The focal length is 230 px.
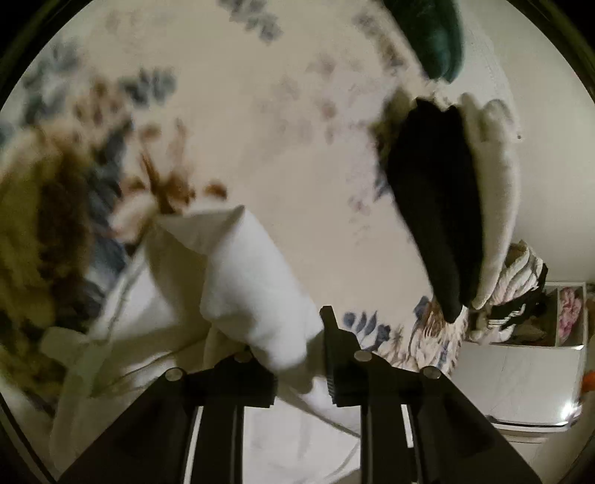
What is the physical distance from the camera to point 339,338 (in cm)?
9.7

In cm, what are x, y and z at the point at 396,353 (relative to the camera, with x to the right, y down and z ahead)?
(11.6, 12.0, 23.8)

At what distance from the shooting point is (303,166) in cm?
15.4

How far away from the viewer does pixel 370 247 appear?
0.661 feet

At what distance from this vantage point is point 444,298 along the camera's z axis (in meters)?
0.32

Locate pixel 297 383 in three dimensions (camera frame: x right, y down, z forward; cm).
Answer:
(-0.1, 5.7, 8.8)

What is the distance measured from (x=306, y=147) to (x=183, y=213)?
0.325 ft

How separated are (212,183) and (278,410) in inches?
6.35

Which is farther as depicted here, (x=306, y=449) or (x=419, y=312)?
(x=419, y=312)

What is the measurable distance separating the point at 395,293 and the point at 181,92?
10.38 inches

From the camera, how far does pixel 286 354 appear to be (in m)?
0.08

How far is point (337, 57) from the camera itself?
0.637 feet

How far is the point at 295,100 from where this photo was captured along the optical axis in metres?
0.15

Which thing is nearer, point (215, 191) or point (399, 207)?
point (215, 191)

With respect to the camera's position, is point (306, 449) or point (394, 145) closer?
point (306, 449)

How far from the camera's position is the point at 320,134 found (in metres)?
0.17

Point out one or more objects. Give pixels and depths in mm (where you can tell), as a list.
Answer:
- white cotton garment [257,282]
- floral bedspread [260,130]: 136 mm

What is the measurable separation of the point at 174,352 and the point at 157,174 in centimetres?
9.6
